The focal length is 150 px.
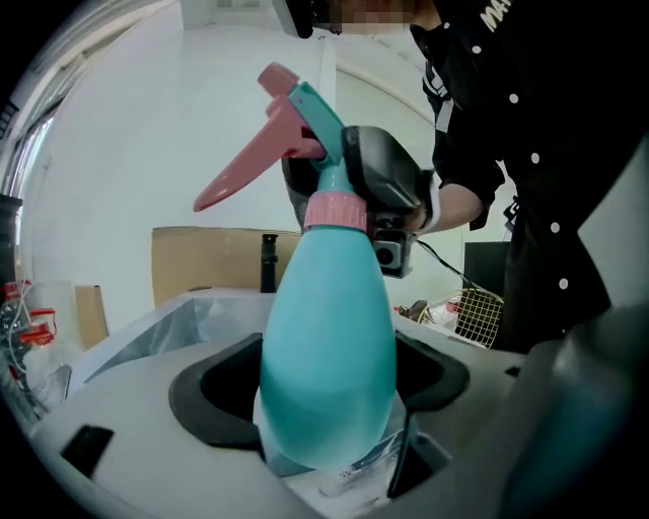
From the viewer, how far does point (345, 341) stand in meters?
0.052

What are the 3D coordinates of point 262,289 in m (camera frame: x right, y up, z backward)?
(-0.191, -0.097, -0.433)

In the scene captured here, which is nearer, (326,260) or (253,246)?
(326,260)

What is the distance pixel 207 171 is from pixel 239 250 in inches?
13.19

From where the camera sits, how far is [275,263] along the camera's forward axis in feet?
1.467

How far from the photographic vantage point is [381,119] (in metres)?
0.963

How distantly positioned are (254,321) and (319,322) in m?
0.414

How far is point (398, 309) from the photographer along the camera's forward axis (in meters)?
0.947

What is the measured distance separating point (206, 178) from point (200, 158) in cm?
9.7

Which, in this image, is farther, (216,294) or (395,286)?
(395,286)

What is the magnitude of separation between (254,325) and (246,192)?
0.465m

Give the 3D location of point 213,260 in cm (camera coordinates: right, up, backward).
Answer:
(-39.3, -1.0, -46.5)

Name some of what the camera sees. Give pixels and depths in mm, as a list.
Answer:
- teal spray bottle (327, 335): 52 mm
- pink collar (335, 212): 71 mm

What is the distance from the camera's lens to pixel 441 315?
1.109m

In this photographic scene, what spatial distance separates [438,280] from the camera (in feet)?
3.978

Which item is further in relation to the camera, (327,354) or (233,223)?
(233,223)

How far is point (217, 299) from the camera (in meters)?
0.349

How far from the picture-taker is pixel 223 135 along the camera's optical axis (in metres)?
0.449
